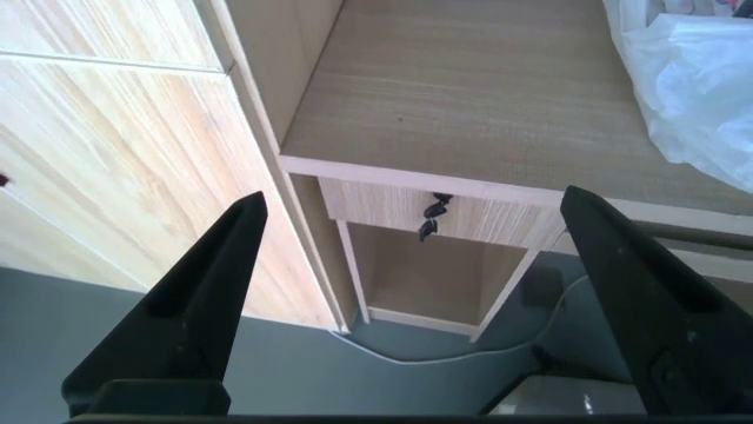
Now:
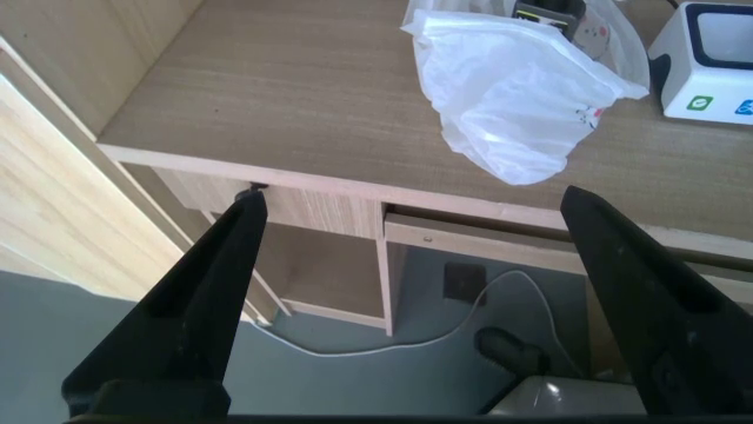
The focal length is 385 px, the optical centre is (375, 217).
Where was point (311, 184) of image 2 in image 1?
[523, 197]
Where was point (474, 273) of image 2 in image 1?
[555, 280]
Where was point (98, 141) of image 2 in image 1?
[281, 153]
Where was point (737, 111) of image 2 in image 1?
out of view
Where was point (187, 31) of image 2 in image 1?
[336, 35]
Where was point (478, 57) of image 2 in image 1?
[740, 64]
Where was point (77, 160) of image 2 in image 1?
[254, 173]
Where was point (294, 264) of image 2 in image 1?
[376, 271]
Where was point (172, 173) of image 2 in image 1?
[340, 184]
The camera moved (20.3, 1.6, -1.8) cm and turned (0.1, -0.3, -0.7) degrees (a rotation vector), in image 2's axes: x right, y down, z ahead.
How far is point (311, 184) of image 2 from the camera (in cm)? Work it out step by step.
Match in image 1: (523, 197)
Lens distortion: small
Without the rotation = (523, 197) rotated by (-0.1, 0.3, 0.7) degrees = (526, 199)
Parallax in x = 526 - 311 = 215 px
Pixels from centre = 526 - 375 = 151 px
Depth = (focal length * move right - pixels from centre * move ahead) / parallax = (385 * 20.3 - 151 * (-1.8)) / 215 = (7815.5 - (-271.8)) / 215 = 8087.3 / 215 = 37.6 cm
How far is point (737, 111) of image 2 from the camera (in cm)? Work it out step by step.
Match in image 1: out of view, so can't triangulate
Depth ≈ 37.3 cm
